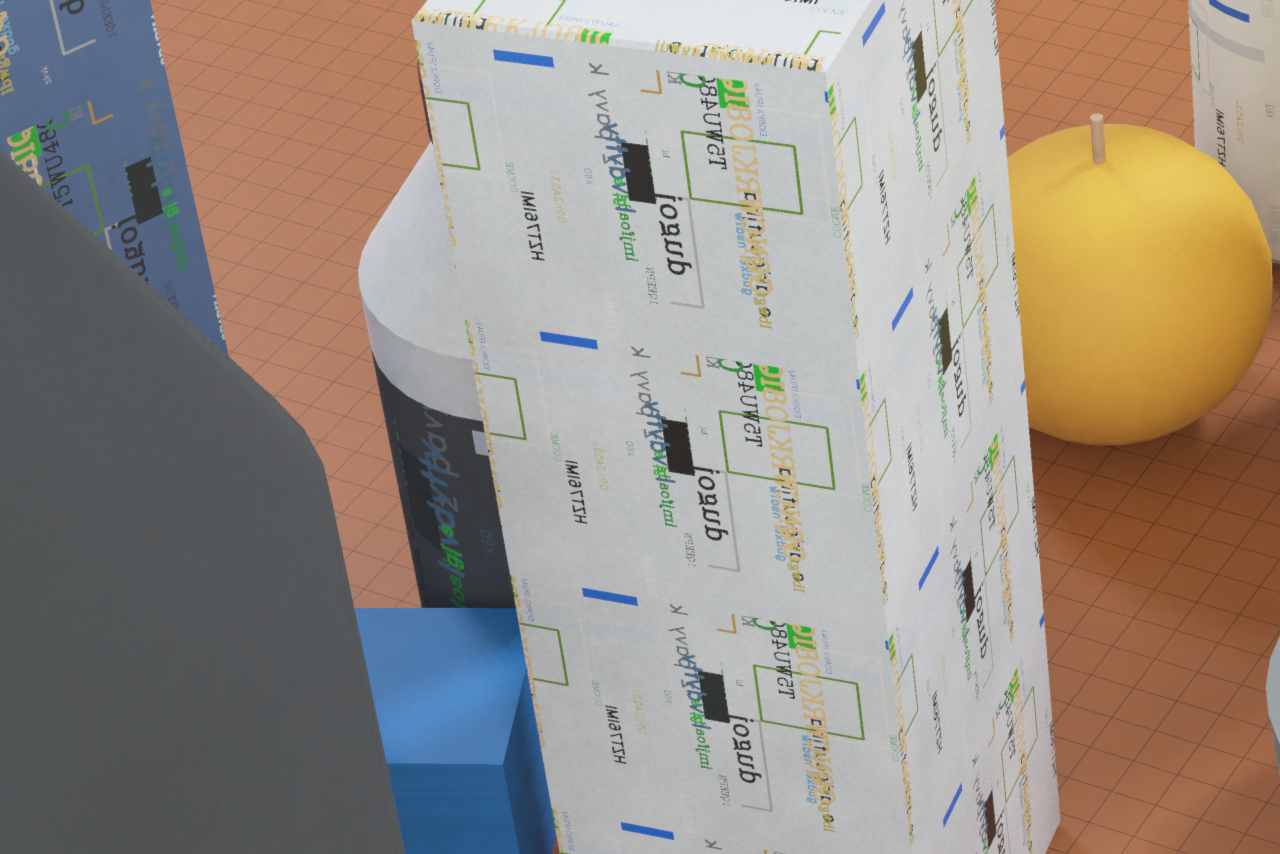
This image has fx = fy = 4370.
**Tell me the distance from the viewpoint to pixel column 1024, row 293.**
Seen from the camera, pixel column 1024, row 293 lies at a depth of 831 millimetres.

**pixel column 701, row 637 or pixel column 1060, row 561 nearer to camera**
Checking pixel column 701, row 637 against pixel column 1060, row 561, the one with less depth is pixel column 701, row 637.

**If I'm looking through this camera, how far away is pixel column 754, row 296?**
The camera is separated from pixel column 754, row 296 by 639 millimetres.

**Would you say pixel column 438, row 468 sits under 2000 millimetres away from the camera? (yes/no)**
Yes.

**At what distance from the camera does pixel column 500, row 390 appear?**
The camera is separated from pixel column 500, row 390 by 671 millimetres.

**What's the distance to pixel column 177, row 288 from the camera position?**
Pixel column 177, row 288 sits 748 millimetres from the camera.

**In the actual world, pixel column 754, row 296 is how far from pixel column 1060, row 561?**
The distance of pixel column 754, row 296 from pixel column 1060, row 561 is about 214 millimetres.

